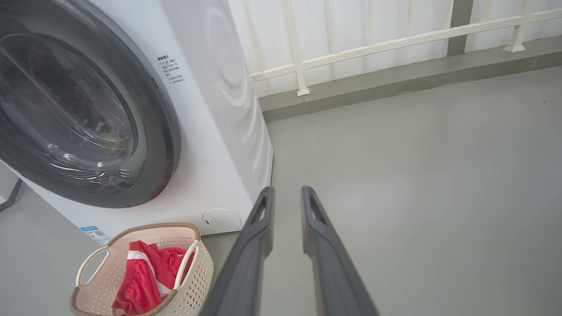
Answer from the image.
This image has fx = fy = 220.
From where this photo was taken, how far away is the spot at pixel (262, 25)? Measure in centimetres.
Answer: Estimated at 117.6 centimetres.
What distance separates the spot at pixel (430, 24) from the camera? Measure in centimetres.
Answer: About 113.1 centimetres.
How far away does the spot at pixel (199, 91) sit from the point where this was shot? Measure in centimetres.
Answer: Estimated at 40.0 centimetres.
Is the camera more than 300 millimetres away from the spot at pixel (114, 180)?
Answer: Yes
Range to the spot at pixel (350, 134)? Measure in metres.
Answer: It's 0.991 metres away.
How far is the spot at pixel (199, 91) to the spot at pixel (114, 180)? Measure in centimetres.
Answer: It's about 33.1 centimetres.
